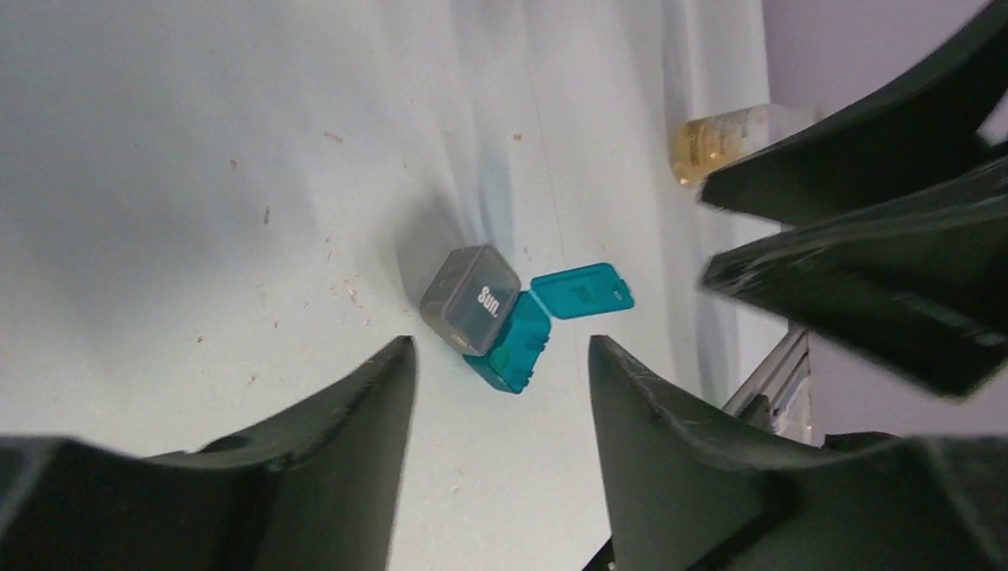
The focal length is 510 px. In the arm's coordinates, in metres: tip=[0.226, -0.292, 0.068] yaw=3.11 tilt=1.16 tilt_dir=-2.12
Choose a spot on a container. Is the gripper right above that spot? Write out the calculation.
Container: at (471, 296)
Spot straight below the gripper: (380, 343)
Error right in the image: about 0.025 m
Error up in the image: about 0.018 m
Image right, in the arm's axes = (cos(yaw), sin(yaw)) = (cos(3.11), sin(3.11)) = (-1.000, 0.032)
Image up, in the arm's axes = (-sin(yaw), cos(yaw)) = (-0.032, -1.000)
Move = error right * image right + error up * image up = 0.025 * (-1.000, 0.032) + 0.018 * (-0.032, -1.000) = (-0.026, -0.017) m
New position = tip + move = (0.226, -0.292) + (-0.026, -0.017) = (0.200, -0.309) m
Distance to move = sqrt((-0.026)^2 + (-0.017)^2) = 0.031 m
Lined up (within 0.02 m)? 0.031 >= 0.02, so no
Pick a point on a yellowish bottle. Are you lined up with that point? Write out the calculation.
Yellowish bottle: at (716, 139)
Spot straight below the gripper: (380, 343)
Error right in the image: about 0.244 m
Error up in the image: about 0.129 m
Image right, in the arm's axes = (cos(yaw), sin(yaw)) = (cos(3.11), sin(3.11)) = (-1.000, 0.032)
Image up, in the arm's axes = (-sin(yaw), cos(yaw)) = (-0.032, -1.000)
Move = error right * image right + error up * image up = 0.244 * (-1.000, 0.032) + 0.129 * (-0.032, -1.000) = (-0.248, -0.121) m
New position = tip + move = (0.226, -0.292) + (-0.248, -0.121) = (-0.022, -0.413) m
Distance to move = sqrt((-0.248)^2 + (-0.121)^2) = 0.276 m
Lined up (within 0.02 m)? 0.276 >= 0.02, so no
